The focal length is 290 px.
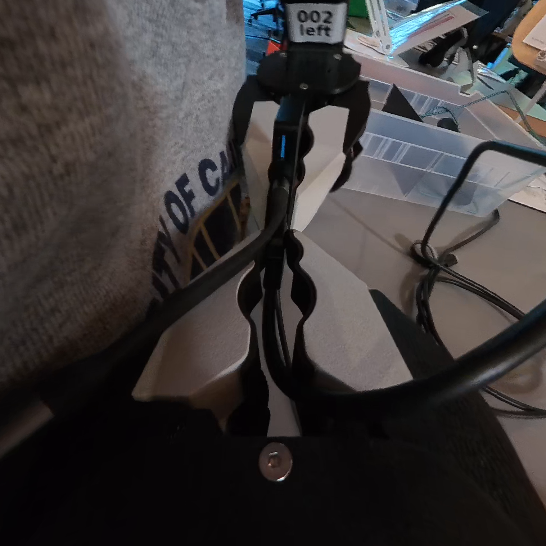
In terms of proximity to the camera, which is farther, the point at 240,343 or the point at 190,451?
the point at 240,343

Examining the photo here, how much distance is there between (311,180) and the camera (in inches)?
6.34

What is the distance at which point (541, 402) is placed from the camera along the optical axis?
24.1 cm

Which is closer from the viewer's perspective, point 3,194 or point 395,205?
point 3,194

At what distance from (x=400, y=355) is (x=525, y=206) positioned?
0.571 metres

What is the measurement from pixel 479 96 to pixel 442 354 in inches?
21.77

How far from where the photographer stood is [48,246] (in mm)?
62

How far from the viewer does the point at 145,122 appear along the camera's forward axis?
0.100 meters

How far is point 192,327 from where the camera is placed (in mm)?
84

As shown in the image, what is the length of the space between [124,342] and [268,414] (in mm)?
132

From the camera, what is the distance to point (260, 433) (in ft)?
0.575

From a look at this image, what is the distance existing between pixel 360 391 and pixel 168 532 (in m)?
0.043

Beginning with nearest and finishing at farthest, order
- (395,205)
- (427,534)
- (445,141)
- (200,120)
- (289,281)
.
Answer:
(427,534) → (200,120) → (289,281) → (445,141) → (395,205)

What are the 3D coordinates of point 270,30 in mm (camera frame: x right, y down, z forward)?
(-37, -3244, 3727)

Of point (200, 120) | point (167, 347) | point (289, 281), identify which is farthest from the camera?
point (289, 281)

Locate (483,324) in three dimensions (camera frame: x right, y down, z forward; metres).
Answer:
(0.204, 0.049, 0.280)

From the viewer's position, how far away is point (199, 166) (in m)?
0.146

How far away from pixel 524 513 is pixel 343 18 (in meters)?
0.252

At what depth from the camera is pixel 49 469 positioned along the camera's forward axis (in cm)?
5.5

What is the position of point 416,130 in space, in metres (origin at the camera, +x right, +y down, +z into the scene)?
(0.150, -0.149, 0.293)

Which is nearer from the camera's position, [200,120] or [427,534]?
[427,534]

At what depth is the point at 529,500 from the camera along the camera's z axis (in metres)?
0.050

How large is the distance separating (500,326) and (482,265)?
0.086 metres
